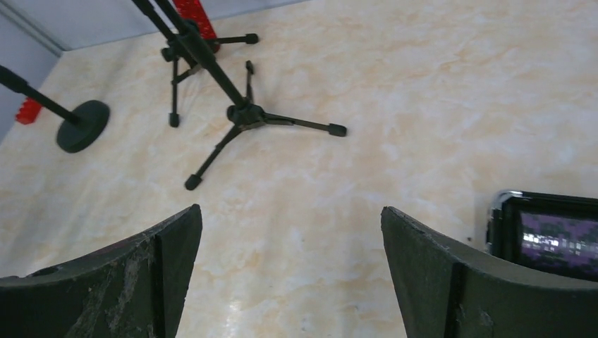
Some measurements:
the small black tripod stand at pixel column 175, row 52 left or right of hand = left
fingertips to the small black tripod stand at pixel column 175, row 52 along approach axis (centimetres) = 35.2
